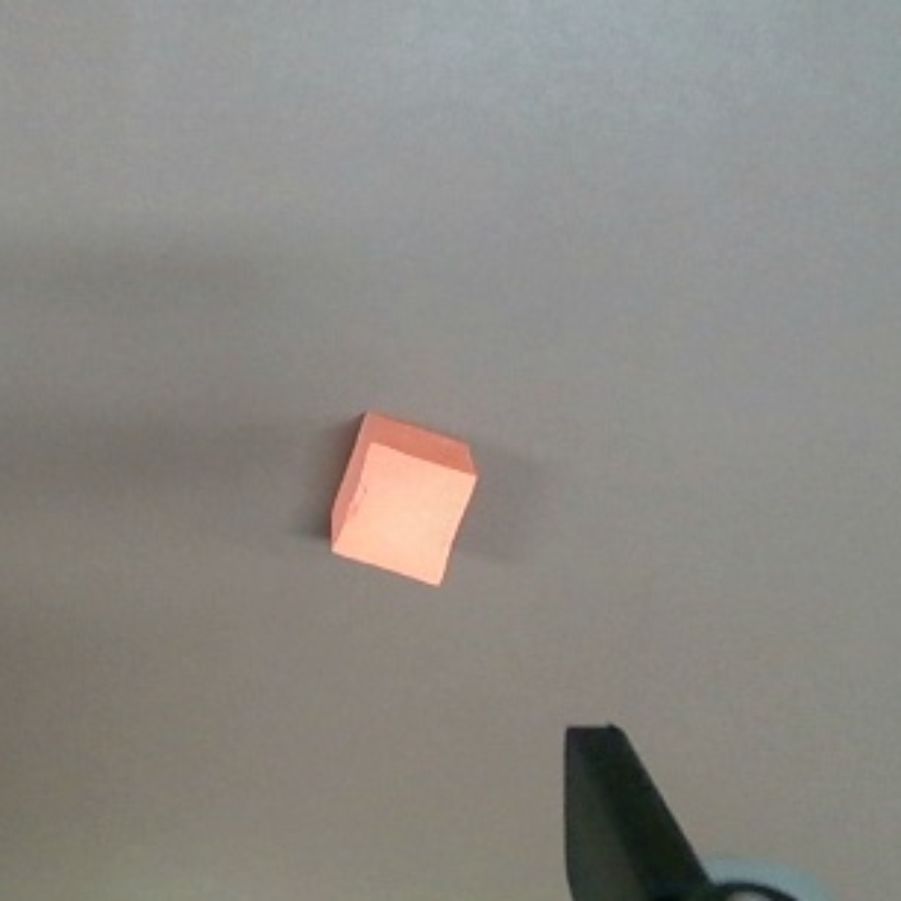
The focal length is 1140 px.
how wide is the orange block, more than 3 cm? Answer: Yep
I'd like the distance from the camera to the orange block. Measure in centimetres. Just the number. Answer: 57.5
